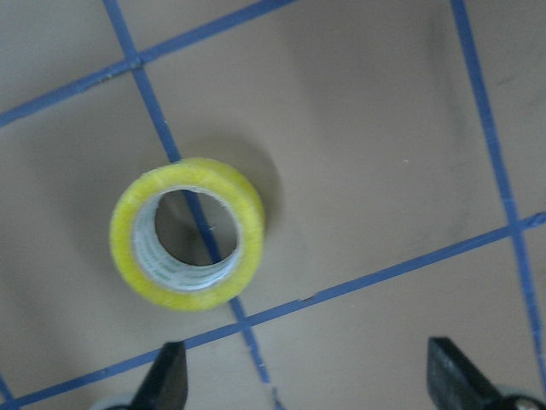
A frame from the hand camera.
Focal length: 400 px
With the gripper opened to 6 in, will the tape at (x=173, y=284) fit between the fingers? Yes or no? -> yes
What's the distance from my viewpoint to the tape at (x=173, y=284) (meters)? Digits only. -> 0.305
